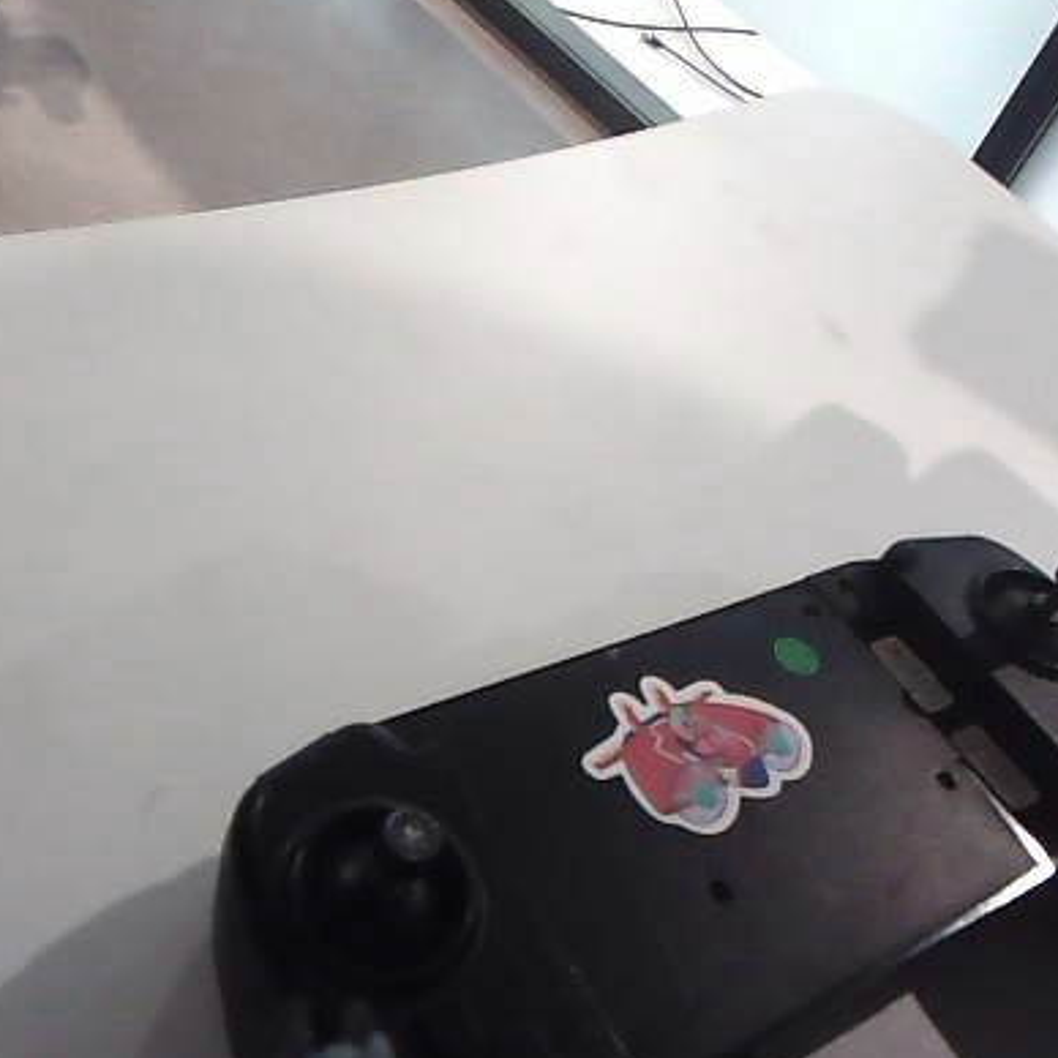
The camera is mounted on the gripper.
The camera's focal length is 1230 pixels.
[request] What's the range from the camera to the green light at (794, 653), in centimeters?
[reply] around 27.1 centimeters
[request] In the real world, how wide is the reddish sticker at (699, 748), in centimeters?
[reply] around 3.4 centimeters
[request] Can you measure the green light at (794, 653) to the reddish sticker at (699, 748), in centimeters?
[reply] around 4.0 centimeters
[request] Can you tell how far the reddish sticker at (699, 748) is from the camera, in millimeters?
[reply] around 246 millimeters
